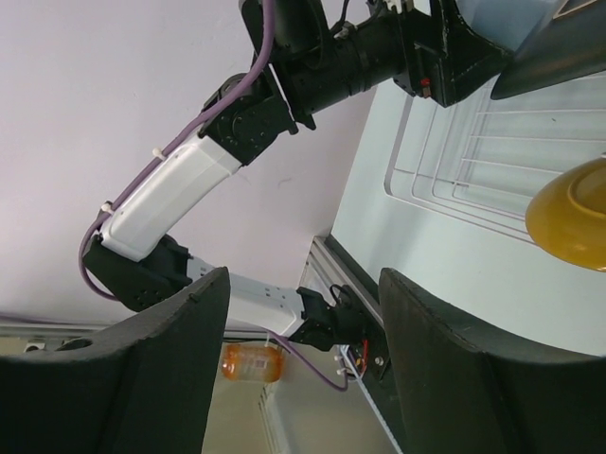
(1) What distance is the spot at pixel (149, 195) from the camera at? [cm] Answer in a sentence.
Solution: From the lens, the spot at pixel (149, 195) is about 39.3 centimeters away.
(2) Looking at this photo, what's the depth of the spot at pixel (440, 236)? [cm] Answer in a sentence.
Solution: The spot at pixel (440, 236) appears at a camera distance of 52.2 centimeters.
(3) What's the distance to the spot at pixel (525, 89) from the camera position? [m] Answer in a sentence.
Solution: The estimated depth of the spot at pixel (525, 89) from the camera is 0.262 meters.
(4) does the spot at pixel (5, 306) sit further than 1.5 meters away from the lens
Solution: no
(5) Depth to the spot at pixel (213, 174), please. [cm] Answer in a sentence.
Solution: The camera sees the spot at pixel (213, 174) at a depth of 37.8 centimeters.
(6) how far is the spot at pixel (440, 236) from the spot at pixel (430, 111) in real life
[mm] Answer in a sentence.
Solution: The distance separating the spot at pixel (430, 111) and the spot at pixel (440, 236) is roughly 206 millimeters.
